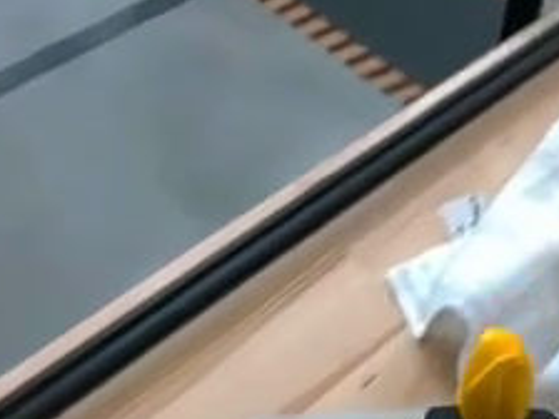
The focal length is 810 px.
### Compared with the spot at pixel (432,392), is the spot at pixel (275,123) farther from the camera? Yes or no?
yes

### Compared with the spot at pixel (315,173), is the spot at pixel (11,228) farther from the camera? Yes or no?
yes

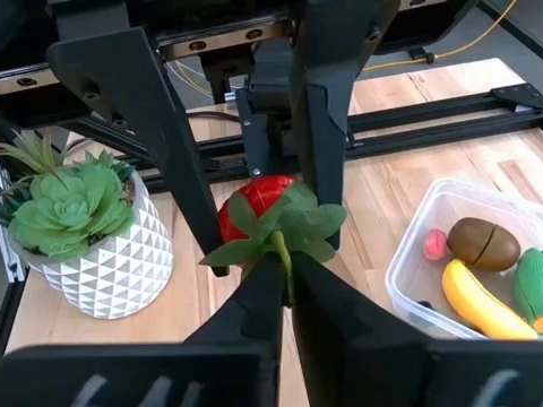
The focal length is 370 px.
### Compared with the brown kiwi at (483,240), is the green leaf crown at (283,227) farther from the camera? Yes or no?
no

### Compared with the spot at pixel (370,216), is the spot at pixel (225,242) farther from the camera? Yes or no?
no

